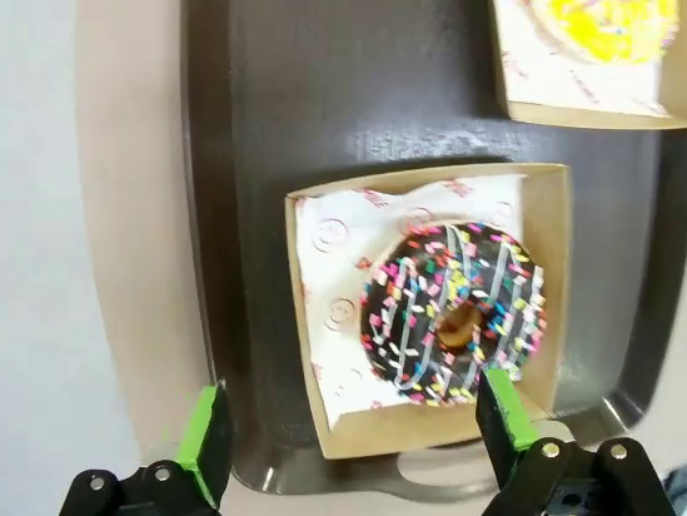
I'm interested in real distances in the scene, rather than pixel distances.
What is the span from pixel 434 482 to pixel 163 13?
1.036 ft

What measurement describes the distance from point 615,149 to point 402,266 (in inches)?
5.96

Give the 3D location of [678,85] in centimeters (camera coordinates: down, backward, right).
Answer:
(-9.8, -19.7, 19.4)

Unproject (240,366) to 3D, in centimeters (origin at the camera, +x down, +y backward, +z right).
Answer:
(6.1, -24.5, -5.7)

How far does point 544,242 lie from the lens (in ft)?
0.709

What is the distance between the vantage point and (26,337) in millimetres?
241

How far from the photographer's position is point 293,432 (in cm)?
26.4

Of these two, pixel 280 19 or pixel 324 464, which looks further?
pixel 324 464

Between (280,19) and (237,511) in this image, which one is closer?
(280,19)

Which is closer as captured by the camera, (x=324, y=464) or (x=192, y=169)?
(x=192, y=169)

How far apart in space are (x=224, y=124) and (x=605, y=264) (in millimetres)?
233

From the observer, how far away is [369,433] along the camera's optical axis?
240 millimetres

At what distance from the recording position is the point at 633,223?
241mm

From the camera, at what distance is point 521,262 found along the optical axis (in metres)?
0.200

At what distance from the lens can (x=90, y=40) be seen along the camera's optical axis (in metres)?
0.194

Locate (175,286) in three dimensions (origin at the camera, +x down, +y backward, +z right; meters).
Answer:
(0.016, -0.235, -0.091)

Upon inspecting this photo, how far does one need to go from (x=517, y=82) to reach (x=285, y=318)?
0.173 meters

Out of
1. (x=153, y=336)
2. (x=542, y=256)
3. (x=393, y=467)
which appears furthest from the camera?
(x=393, y=467)

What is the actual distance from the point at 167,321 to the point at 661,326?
0.309 meters

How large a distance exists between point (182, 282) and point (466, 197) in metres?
0.156

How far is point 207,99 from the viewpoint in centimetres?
19.9

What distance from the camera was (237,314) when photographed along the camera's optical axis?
0.776ft

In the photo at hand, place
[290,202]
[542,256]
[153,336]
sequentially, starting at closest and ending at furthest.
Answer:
1. [290,202]
2. [542,256]
3. [153,336]
